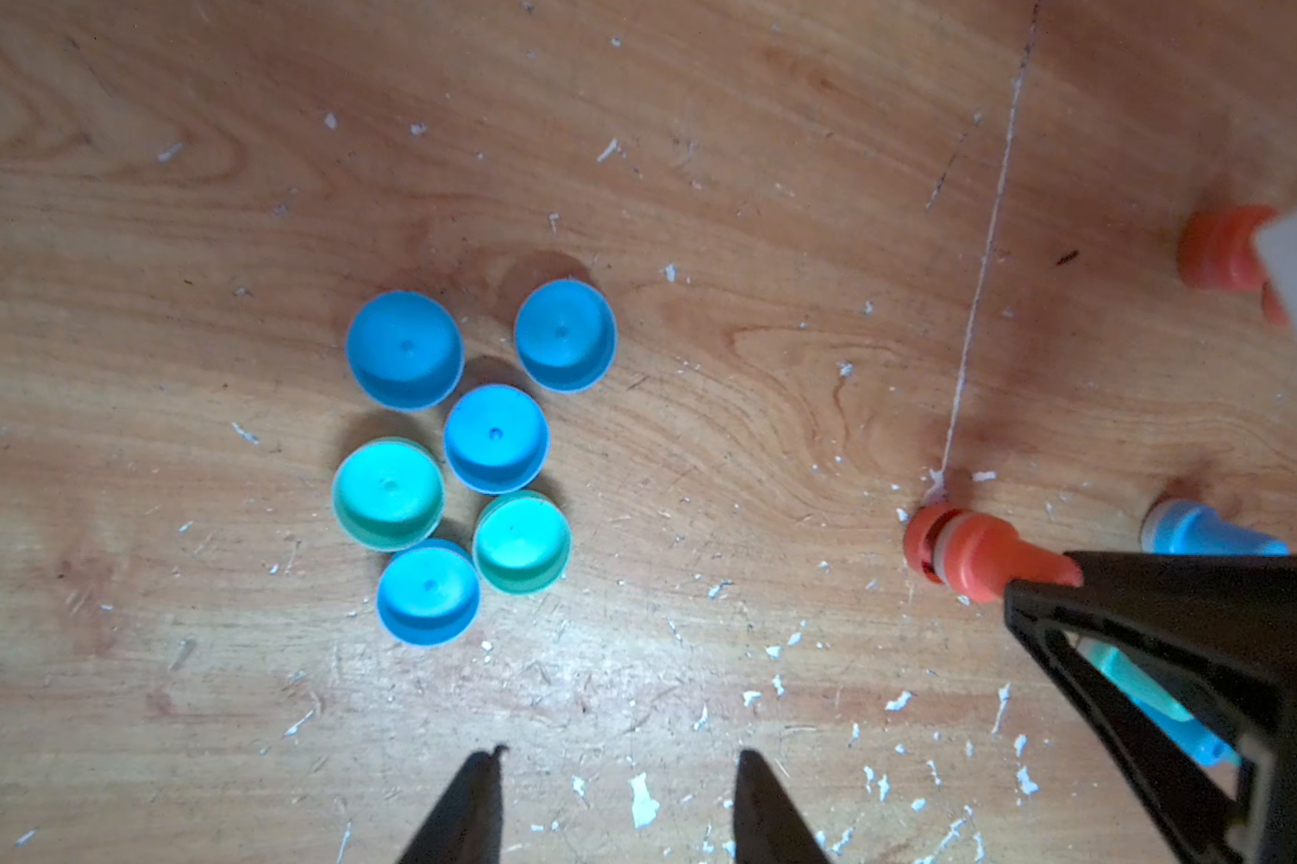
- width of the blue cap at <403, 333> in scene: 1.1 in
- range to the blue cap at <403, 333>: 5.5 in
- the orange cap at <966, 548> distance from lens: 7.4 in
